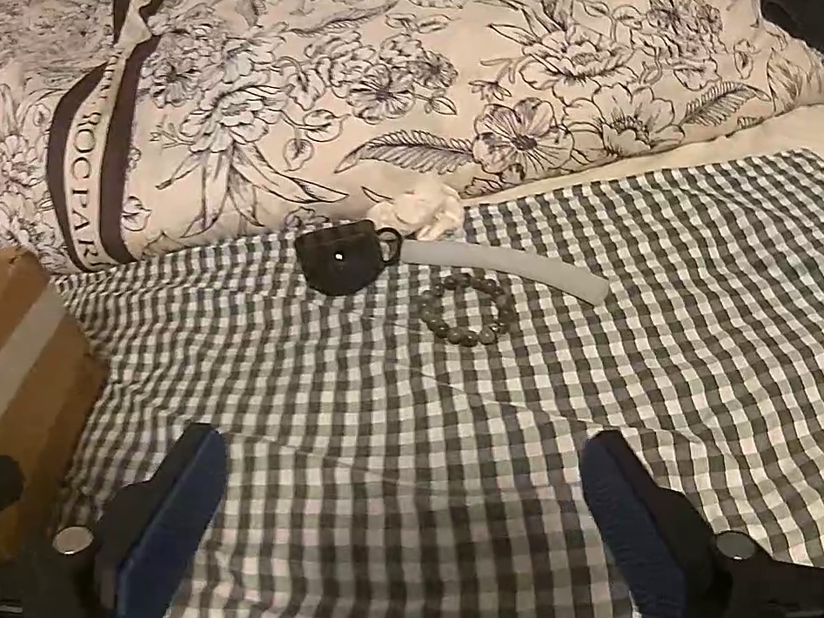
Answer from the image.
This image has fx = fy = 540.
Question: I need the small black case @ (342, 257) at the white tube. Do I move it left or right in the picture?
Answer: right

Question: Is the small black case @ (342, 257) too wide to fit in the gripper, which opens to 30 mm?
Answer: yes

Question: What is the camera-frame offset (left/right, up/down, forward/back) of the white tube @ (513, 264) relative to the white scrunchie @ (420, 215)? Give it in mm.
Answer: 74 mm right, 45 mm down and 50 mm back

